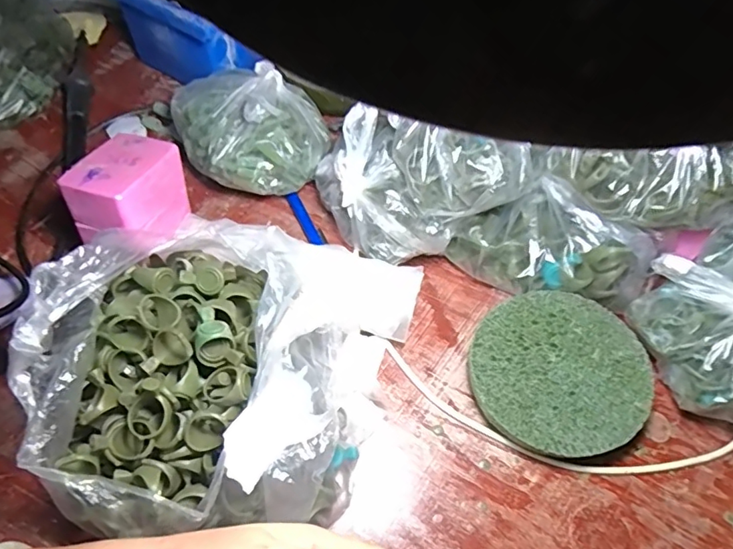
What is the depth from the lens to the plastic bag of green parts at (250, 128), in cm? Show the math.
Opposite edges: (174, 127), (328, 127)
Physical size across the view ≈ 11.7 cm
Size in pixels = 328 − 174 = 154 px
Focal length ≈ 520 px
Depth = focal length × physical size ÷ size in pixels = 520 × 11.7 ÷ 154 = 39.5 cm
